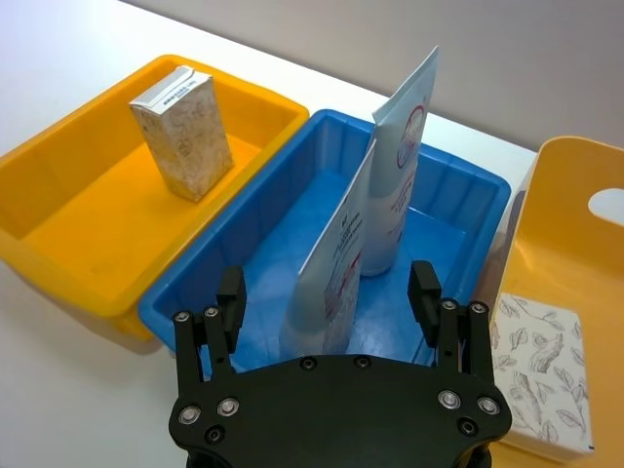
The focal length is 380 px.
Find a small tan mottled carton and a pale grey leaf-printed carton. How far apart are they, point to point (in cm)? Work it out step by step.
Small tan mottled carton: pixel (183, 131), depth ≈ 30.3 cm
Pale grey leaf-printed carton: pixel (537, 375), depth ≈ 25.2 cm
Gap across the image ≈ 30.7 cm
Depth gap = 30.3 - 25.2 = 5.1 cm
Distance = √(gap across the image² + depth gap²) = √(30.7² + 5.1²) = 31.1 cm
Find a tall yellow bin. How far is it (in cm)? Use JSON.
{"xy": [575, 224], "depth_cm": 30.9}
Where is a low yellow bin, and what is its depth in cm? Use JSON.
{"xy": [77, 235], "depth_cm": 33.6}
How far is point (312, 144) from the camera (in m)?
0.346
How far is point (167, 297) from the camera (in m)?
0.239
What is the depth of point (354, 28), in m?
0.433
